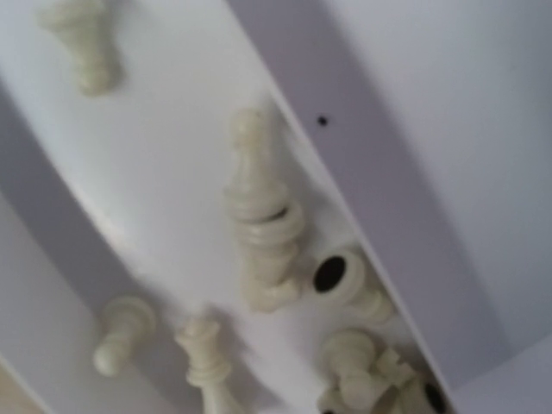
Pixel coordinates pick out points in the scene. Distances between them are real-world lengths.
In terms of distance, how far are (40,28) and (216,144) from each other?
5.3cm

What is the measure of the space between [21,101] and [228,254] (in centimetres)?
6.6

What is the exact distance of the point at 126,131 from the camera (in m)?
0.103

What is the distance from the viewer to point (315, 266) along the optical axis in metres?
0.112

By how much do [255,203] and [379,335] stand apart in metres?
0.053

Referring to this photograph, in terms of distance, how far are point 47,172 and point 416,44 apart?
0.097 metres

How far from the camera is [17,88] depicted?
0.099 meters

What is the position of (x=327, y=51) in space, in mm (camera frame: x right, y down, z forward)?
(13, -36, 99)

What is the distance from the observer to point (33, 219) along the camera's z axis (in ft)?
0.361

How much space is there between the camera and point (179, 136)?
10.4cm

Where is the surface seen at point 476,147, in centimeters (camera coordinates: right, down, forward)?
(5.3, -1.6, 10.7)

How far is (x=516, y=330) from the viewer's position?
0.123 meters

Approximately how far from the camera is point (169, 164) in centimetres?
10.6

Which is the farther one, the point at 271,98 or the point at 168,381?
the point at 168,381

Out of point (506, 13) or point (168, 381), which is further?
point (168, 381)

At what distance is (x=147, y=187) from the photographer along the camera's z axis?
10.7 cm

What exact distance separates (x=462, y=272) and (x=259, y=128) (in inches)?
2.73

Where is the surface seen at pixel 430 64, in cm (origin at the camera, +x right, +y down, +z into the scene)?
(3.9, -3.5, 10.1)

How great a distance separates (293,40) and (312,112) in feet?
0.057

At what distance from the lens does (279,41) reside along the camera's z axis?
9.8cm
